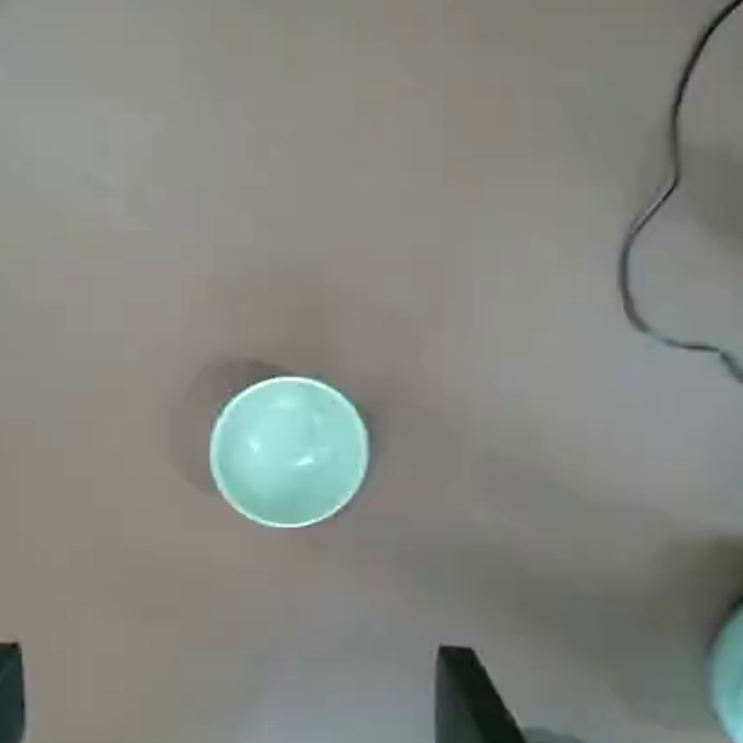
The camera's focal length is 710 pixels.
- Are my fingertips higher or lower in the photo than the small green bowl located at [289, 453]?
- lower
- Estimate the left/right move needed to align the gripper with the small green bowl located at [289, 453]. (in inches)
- 0.6in to the right
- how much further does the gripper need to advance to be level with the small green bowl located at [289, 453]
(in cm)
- 43.1cm
